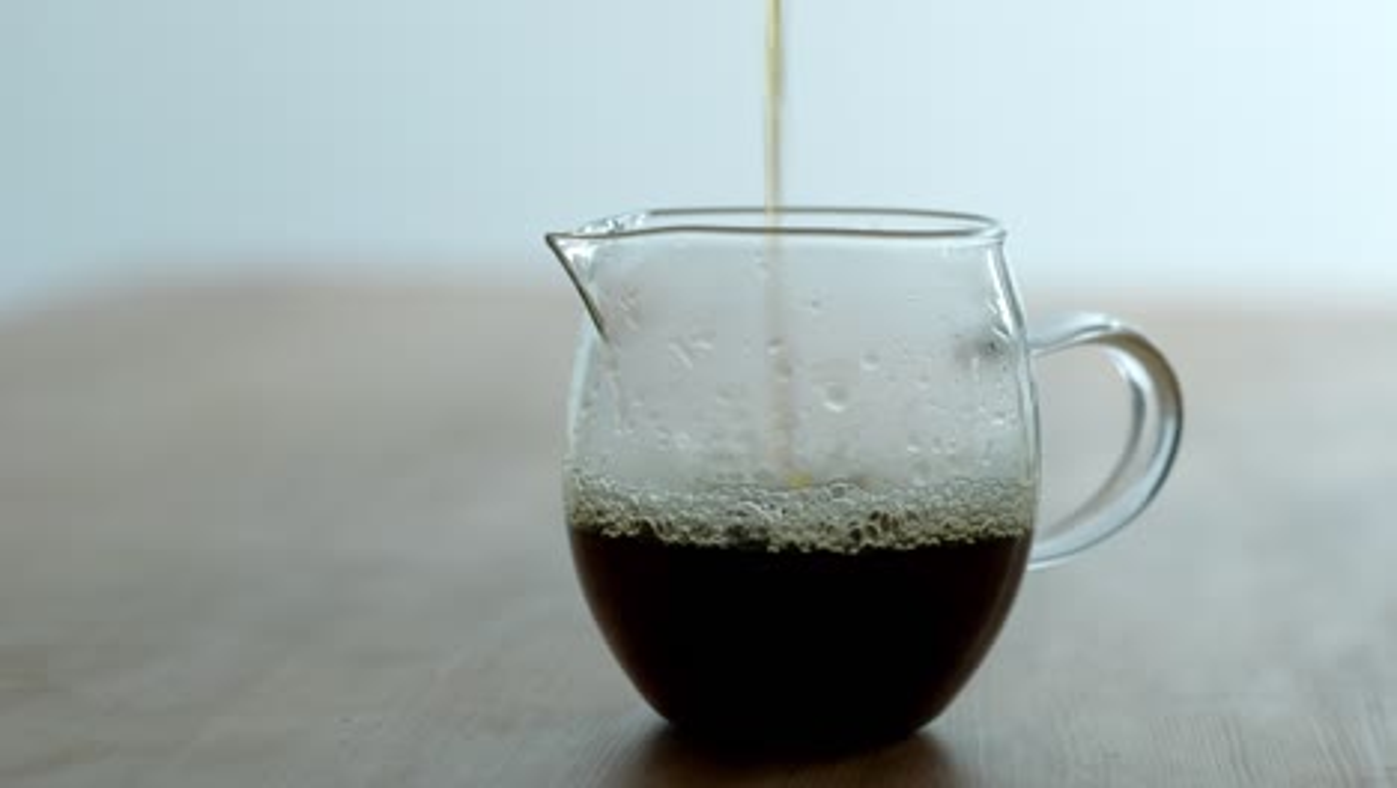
- dist the mug spout located at (577, 270) to the mug handle located at (1138, 443) (cm)?
- Roughly 11.9 centimetres.
- Please tell me the depth of the mug handle located at (1138, 443) as seen from the camera. Report lengths in cm.
- Roughly 65.8 centimetres.
- the depth at the mug rim located at (795, 225) (cm)?
- Roughly 65.1 centimetres.
